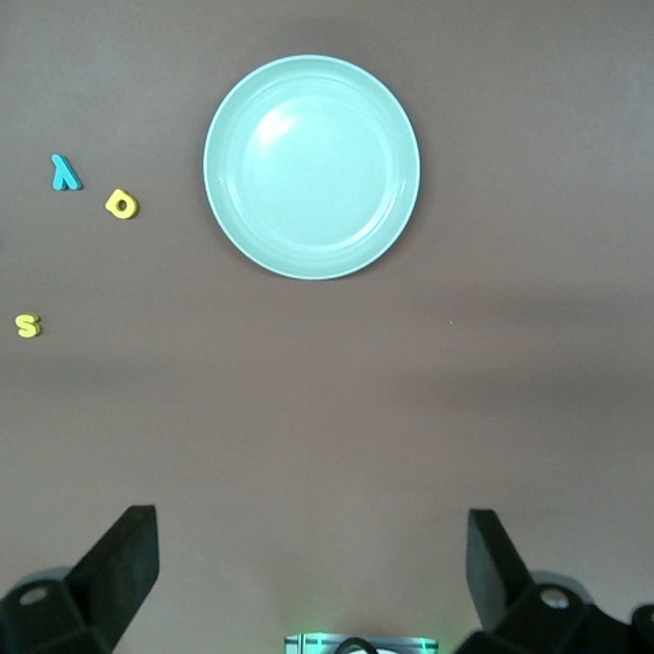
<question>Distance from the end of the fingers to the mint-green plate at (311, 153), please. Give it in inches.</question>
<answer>15.9</answer>
